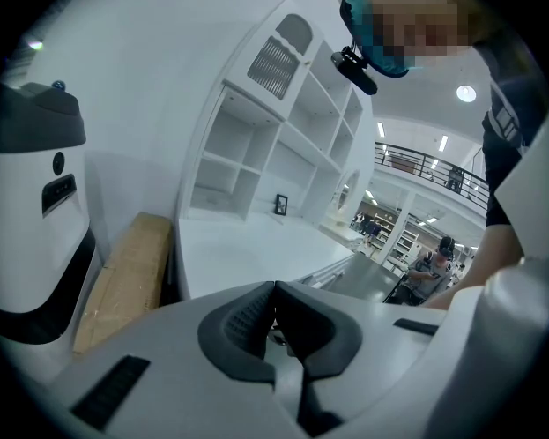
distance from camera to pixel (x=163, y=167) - 50 cm
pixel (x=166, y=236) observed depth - 46 cm
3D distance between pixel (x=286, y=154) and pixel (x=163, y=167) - 78 cm
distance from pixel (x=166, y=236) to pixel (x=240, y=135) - 62 cm
